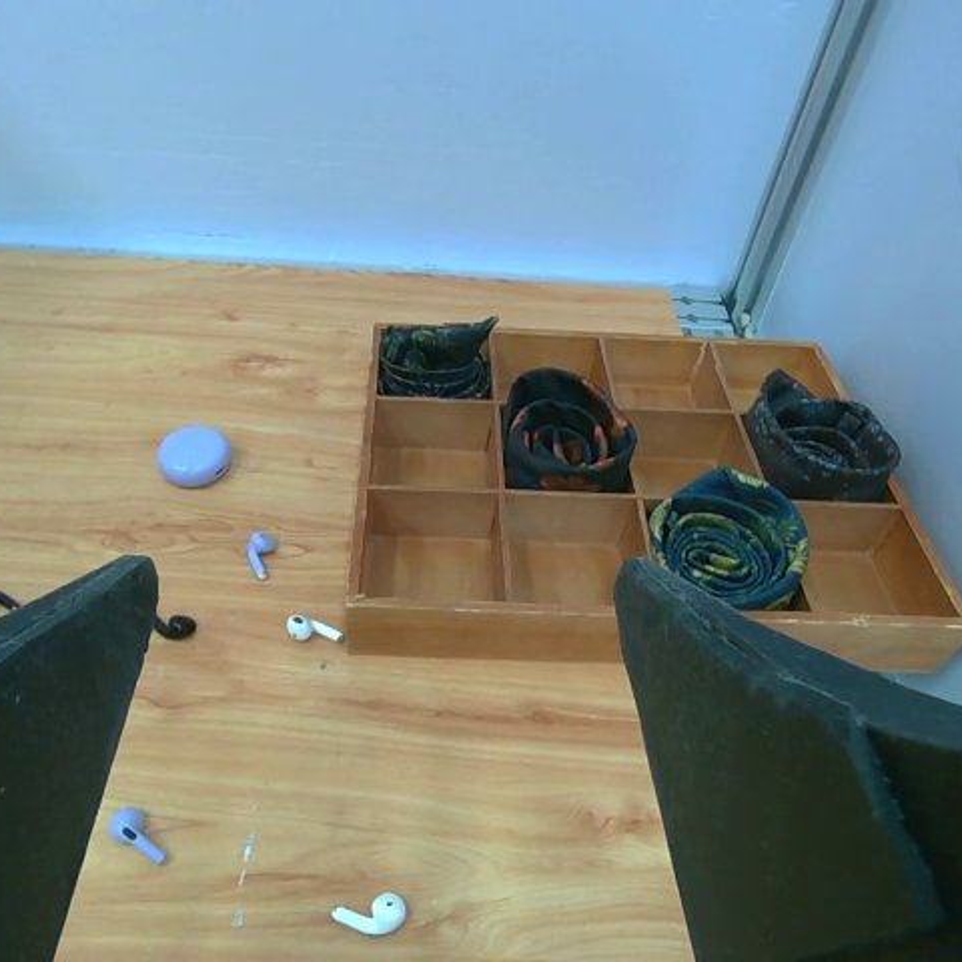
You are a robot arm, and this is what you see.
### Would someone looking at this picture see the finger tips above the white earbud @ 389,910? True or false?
True.

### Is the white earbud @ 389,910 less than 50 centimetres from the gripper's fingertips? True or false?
True.

